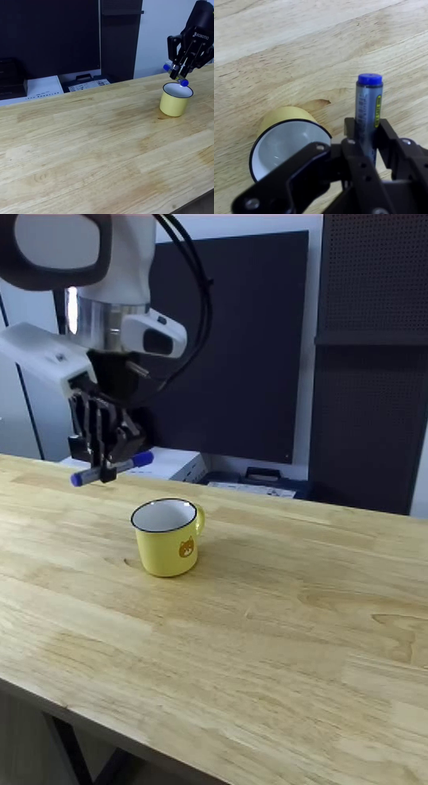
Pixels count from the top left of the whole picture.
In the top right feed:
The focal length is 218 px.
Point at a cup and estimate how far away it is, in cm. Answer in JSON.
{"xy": [291, 133], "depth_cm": 31.4}
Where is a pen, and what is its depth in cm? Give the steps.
Location: (367, 100)
Endpoints: (355, 118), (379, 120)
Apparent size = sqrt((379 - 355)**2 + (120 - 118)**2) = 24 px
Physical size ~ 1.7 cm
Distance = focal length * physical size / apparent size = 218 * 1.7 / 24 = 15.4 cm
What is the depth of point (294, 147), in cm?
32.0
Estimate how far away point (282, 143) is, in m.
0.31
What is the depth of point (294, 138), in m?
0.32
